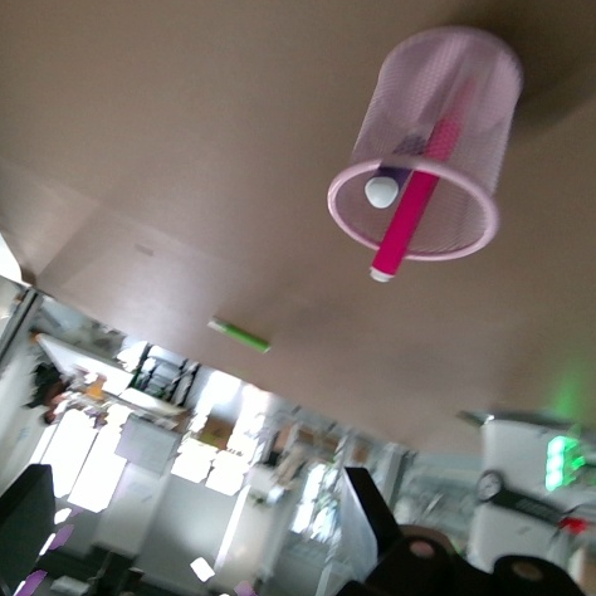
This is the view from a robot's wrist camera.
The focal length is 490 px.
To be in line with the magenta pen at (411, 210), the fingertips should slide 110 millimeters right.
To grasp the holder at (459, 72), the jaws have to slide right.
Depth-wise, along the approach, the holder lies in front of the fingers by 113 millimeters.
Relative to the gripper's fingertips, the purple pen at (396, 181) is positioned 91 millimeters right, 108 millimeters up and 87 millimeters forward.
For the fingertips to be even with the magenta pen at (411, 210), the arm must advance 117 millimeters.
In the gripper frame, the vertical correction needed to align with the holder is 169 millimeters up.
According to the wrist camera, the magenta pen at (411, 210) sits relative to the claw's center line at 96 millimeters up.
